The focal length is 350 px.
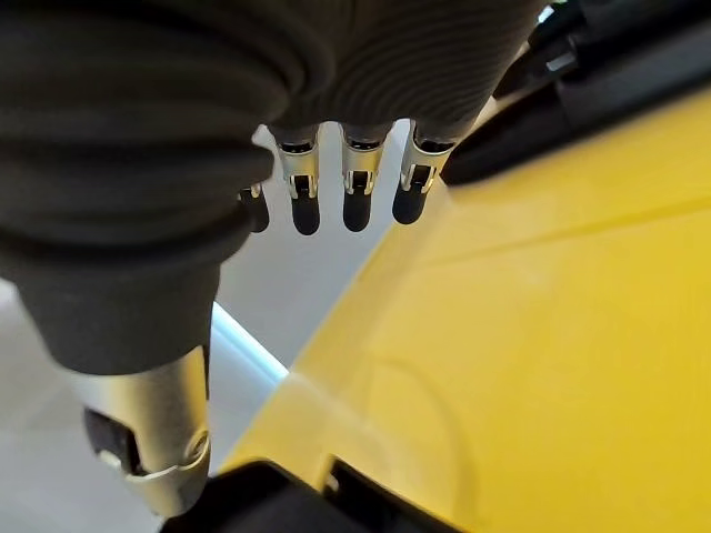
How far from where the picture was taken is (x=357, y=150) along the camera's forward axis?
0.502 feet

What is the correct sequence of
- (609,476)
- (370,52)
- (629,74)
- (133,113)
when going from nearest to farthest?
1. (133,113)
2. (370,52)
3. (609,476)
4. (629,74)

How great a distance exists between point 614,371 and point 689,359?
2.8cm

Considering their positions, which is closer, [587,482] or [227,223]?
[227,223]

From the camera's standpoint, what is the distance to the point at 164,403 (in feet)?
0.26

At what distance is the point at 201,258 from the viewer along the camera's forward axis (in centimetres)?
6.2

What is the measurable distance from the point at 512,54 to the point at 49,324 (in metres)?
0.10

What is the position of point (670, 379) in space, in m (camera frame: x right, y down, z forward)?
(0.143, 0.041, 0.150)

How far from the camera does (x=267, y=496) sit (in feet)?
0.51

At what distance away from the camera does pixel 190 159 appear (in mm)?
52

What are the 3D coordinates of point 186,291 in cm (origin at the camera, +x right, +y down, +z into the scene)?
(-2.8, 0.1, 6.5)

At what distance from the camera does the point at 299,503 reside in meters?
0.14

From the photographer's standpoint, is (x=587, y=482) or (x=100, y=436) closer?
(x=100, y=436)

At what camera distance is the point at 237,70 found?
50 mm

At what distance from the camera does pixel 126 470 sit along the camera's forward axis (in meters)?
0.09

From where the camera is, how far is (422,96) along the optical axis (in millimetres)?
81

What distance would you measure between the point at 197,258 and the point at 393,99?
0.06 m

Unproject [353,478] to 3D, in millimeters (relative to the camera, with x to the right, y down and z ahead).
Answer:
(6, 84, 151)

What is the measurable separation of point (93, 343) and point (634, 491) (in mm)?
202

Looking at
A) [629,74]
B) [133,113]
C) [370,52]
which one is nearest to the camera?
[133,113]

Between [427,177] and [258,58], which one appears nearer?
[258,58]

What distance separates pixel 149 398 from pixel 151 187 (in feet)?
0.16
